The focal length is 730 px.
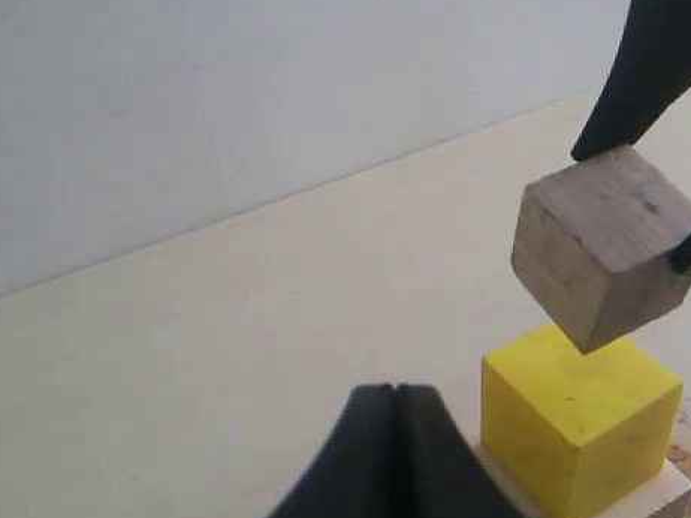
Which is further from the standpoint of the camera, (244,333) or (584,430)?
(244,333)

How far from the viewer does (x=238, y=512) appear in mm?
440

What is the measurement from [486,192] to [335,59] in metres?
0.18

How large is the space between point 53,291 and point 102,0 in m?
0.23

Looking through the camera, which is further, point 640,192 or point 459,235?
point 459,235

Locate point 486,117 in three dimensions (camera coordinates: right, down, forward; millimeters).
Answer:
(145, -145, 745)

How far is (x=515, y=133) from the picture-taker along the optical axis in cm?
73.5

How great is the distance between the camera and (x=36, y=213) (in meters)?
0.59

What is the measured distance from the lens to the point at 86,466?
48.0cm

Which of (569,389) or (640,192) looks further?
(569,389)

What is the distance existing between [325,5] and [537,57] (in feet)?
0.81

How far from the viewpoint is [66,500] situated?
46.2 cm

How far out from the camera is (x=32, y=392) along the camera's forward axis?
0.53 metres

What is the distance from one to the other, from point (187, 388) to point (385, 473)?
44.9cm

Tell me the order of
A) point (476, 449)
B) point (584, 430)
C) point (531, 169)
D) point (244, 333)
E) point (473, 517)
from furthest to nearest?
1. point (531, 169)
2. point (244, 333)
3. point (476, 449)
4. point (584, 430)
5. point (473, 517)

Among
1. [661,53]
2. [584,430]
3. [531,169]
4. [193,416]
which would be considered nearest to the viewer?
[661,53]

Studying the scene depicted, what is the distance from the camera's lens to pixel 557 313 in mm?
274

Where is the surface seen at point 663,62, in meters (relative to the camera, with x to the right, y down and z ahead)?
(0.111, -0.069, 0.250)

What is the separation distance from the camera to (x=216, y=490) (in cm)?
45.4

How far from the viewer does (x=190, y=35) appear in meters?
0.57

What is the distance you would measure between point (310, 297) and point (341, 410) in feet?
0.38

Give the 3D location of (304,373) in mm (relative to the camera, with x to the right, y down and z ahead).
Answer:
(-28, 80, 517)

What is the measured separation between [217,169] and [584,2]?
0.40 meters
